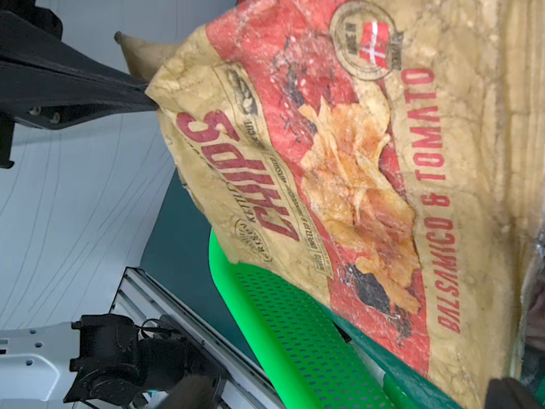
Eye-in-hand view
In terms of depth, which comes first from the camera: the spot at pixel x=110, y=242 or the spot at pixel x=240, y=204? the spot at pixel x=240, y=204
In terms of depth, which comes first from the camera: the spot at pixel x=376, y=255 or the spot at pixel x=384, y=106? the spot at pixel x=384, y=106
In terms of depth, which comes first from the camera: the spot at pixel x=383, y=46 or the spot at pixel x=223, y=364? the spot at pixel x=383, y=46
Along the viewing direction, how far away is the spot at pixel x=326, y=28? 10.7 centimetres
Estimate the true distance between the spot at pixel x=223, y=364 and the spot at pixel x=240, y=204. 34.6 centimetres
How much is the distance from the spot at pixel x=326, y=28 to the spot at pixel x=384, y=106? 2.8 centimetres
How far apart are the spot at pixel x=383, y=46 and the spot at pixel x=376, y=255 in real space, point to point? 8.4 centimetres
